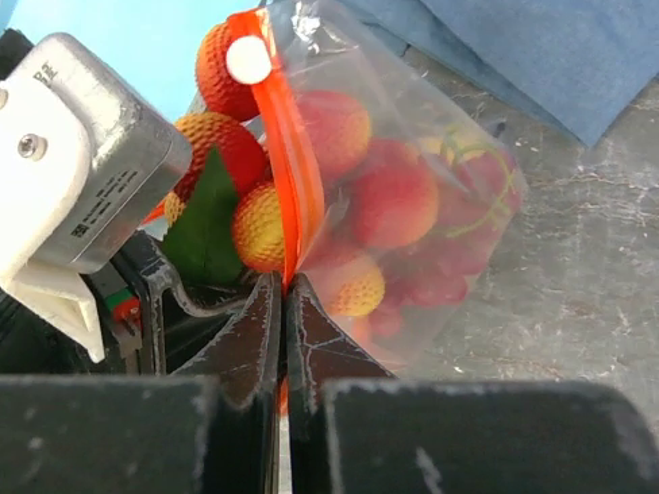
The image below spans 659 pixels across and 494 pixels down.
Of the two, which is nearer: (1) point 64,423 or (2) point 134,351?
(1) point 64,423

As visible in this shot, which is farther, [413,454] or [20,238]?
[20,238]

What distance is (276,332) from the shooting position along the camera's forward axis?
10.2 cm

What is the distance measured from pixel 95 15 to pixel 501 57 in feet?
1.105

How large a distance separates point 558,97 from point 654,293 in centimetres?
13.2

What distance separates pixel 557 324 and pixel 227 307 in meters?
0.235

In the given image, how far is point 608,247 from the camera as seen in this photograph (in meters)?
0.338

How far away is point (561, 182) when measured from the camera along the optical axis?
0.345 m

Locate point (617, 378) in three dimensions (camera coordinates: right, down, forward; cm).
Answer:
(17.4, 8.0, 33.5)

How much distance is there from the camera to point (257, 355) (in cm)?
9.0

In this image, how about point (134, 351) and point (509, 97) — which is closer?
point (134, 351)

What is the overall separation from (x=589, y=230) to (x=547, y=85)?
94 millimetres

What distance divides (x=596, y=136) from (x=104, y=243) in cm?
30.3

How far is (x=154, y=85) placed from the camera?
416 mm

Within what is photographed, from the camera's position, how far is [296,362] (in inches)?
3.45

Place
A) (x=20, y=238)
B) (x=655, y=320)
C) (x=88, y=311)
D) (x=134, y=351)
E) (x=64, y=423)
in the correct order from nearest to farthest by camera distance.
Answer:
1. (x=64, y=423)
2. (x=20, y=238)
3. (x=88, y=311)
4. (x=134, y=351)
5. (x=655, y=320)

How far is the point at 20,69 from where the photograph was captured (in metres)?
0.106

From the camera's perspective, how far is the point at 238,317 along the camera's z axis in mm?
111

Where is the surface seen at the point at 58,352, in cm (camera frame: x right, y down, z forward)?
(-8.1, 3.2, 15.3)

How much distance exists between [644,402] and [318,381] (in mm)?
325

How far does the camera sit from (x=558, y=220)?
34.5 cm

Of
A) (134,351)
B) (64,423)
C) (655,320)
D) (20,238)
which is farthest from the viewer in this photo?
(655,320)

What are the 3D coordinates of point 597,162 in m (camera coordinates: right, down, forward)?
(0.168, -0.053, 0.340)
